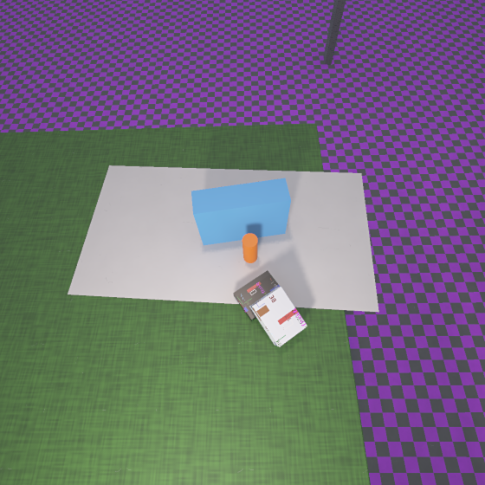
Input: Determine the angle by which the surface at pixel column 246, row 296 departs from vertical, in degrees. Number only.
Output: 90
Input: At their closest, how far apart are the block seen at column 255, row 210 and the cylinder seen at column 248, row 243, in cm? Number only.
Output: 2.5
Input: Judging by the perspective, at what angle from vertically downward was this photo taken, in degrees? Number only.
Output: 27
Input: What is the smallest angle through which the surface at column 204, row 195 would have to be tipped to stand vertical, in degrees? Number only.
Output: 90
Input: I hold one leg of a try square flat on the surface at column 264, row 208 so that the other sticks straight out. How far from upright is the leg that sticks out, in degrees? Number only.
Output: 89
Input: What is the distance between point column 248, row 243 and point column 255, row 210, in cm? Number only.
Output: 5.7
